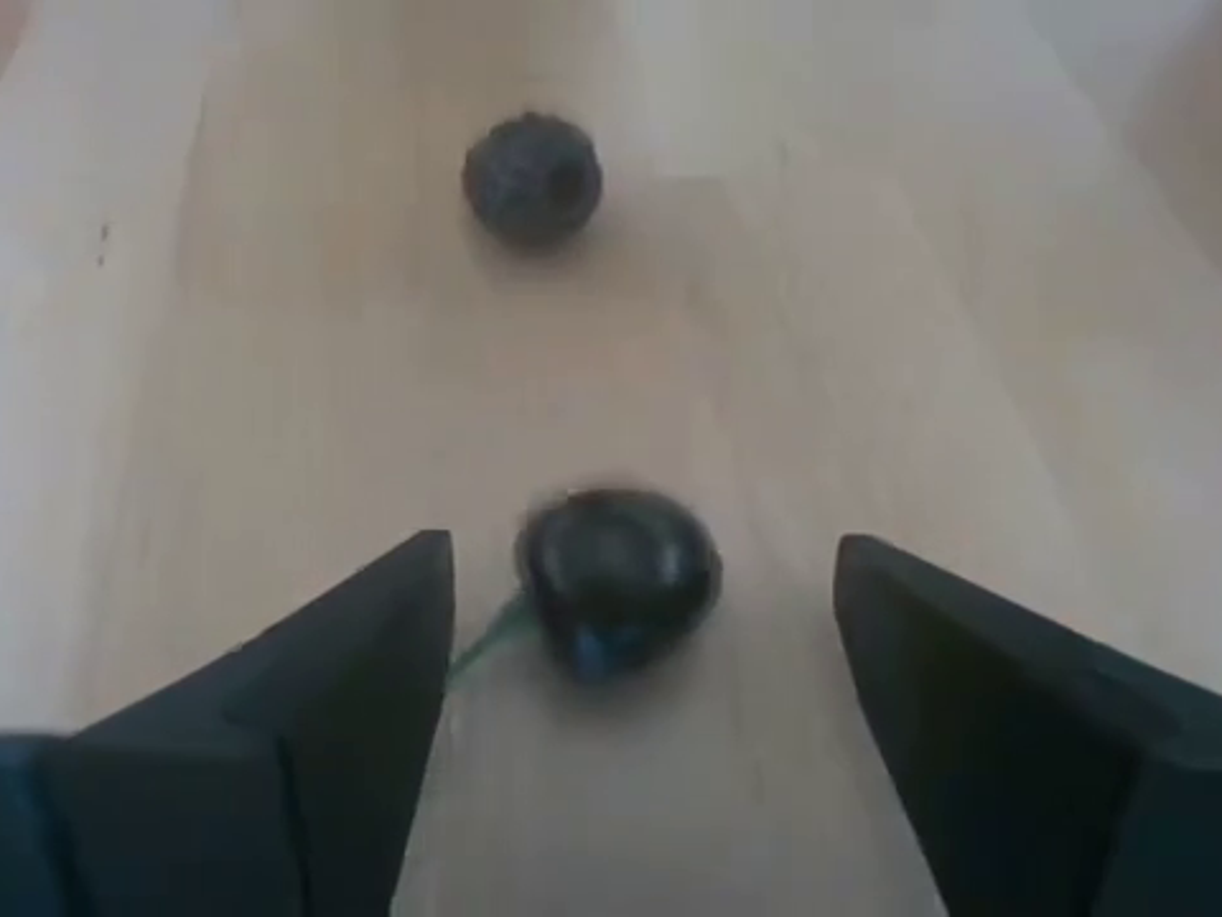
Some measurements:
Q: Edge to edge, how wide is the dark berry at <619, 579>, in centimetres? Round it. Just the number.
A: 2
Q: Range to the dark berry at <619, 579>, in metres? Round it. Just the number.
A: 0.09
